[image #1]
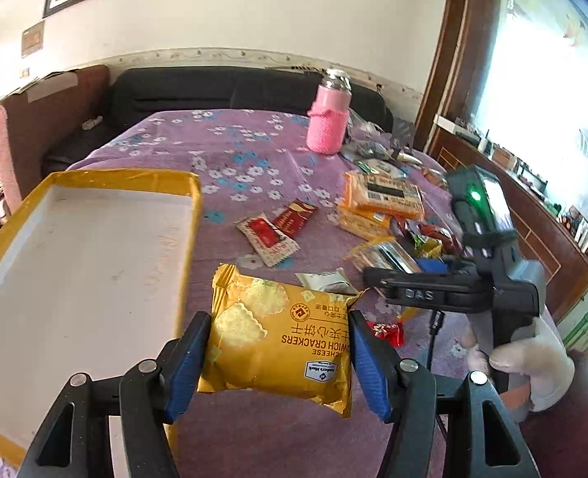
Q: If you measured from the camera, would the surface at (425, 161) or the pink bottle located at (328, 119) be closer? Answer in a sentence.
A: The pink bottle located at (328, 119) is nearer the lens.
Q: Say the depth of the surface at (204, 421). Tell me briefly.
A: Maybe 0.126 m.
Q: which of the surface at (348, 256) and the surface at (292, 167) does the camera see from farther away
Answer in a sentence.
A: That would be the surface at (292, 167).
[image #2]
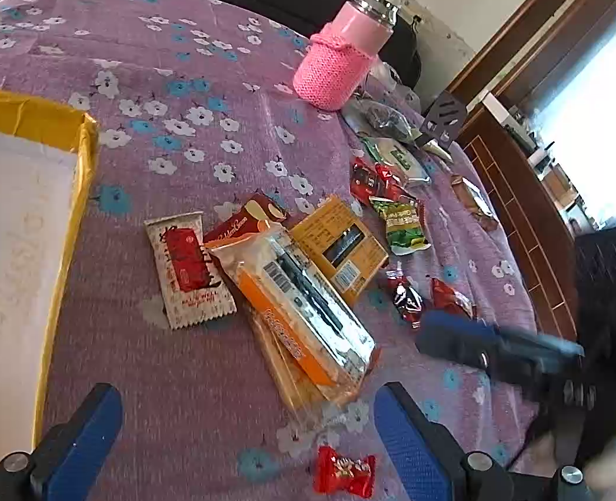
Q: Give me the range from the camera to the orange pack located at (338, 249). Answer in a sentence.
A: It's 0.276 m away.
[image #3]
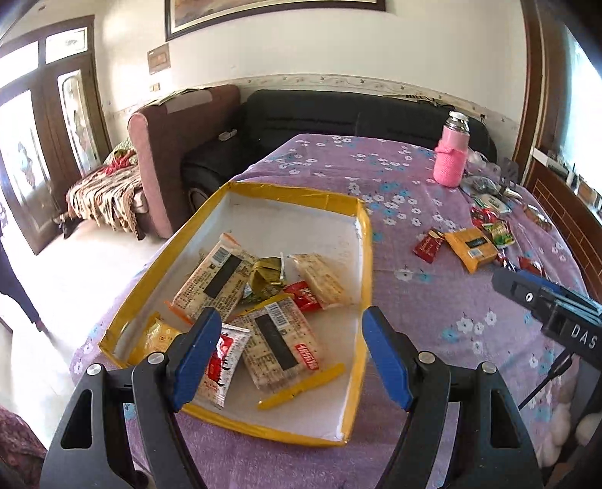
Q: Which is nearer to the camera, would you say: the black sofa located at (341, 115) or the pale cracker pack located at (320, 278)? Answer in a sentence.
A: Pretty sure it's the pale cracker pack.
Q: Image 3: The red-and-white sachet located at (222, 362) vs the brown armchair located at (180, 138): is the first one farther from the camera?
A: no
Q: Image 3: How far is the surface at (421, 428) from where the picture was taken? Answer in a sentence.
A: It's roughly 0.042 m from the lens.
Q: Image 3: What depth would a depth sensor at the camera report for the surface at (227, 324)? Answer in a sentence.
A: It's roughly 0.212 m from the lens.
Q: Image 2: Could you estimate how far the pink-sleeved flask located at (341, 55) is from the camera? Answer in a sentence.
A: It's 0.392 m away.
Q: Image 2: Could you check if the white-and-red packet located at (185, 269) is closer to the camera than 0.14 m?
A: no
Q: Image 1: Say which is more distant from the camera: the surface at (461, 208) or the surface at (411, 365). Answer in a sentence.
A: I think the surface at (461, 208).
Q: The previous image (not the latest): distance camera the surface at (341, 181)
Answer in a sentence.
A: It's roughly 0.357 m from the lens.
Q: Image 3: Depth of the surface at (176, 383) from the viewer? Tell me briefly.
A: Approximately 0.059 m.
